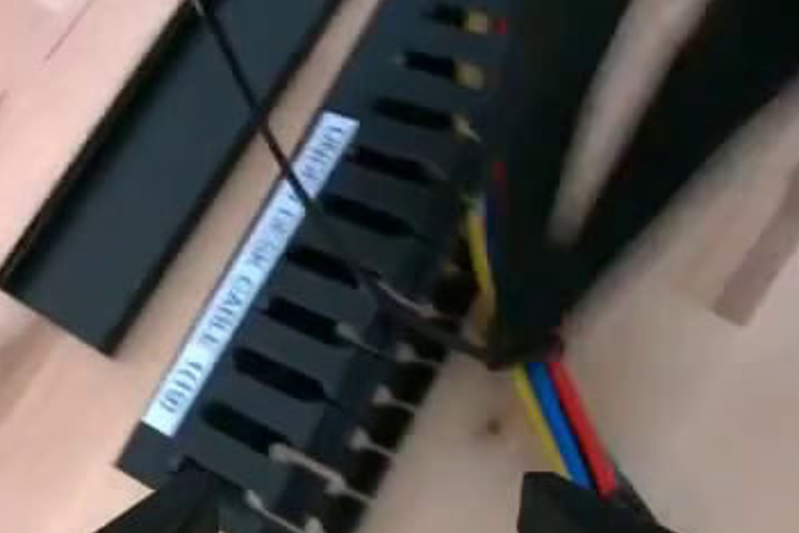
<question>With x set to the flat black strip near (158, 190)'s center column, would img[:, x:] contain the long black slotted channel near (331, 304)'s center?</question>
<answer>Yes.</answer>
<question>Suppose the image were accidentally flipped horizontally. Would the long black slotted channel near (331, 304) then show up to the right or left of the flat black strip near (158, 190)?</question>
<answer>Left.</answer>
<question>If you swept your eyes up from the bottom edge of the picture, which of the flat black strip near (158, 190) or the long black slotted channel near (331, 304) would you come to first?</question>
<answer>The long black slotted channel.</answer>
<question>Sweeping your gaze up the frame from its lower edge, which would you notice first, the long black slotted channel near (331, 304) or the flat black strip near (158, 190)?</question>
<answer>The long black slotted channel.</answer>
